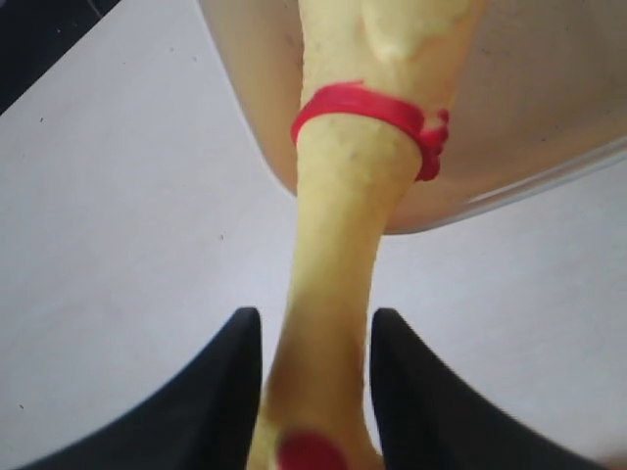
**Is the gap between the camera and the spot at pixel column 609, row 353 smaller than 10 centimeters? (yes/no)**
no

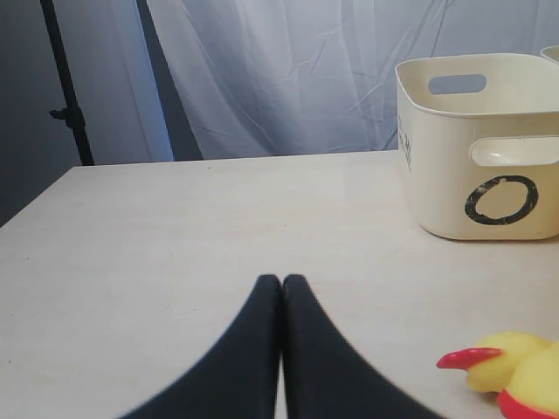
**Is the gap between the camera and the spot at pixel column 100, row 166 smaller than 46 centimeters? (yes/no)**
no

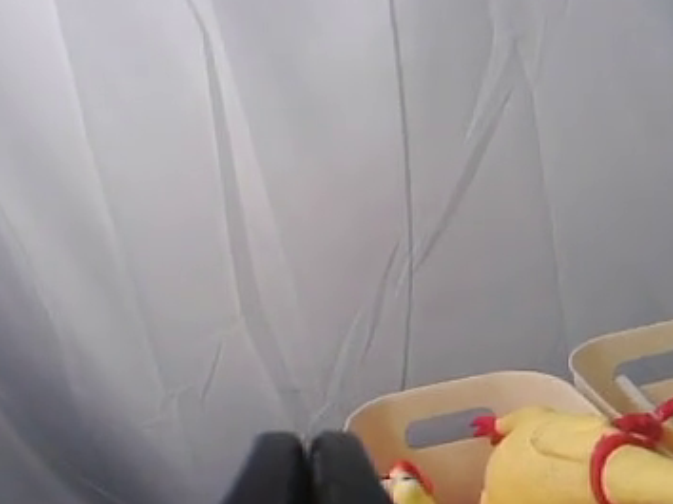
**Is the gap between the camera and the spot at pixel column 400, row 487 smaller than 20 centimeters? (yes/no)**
no

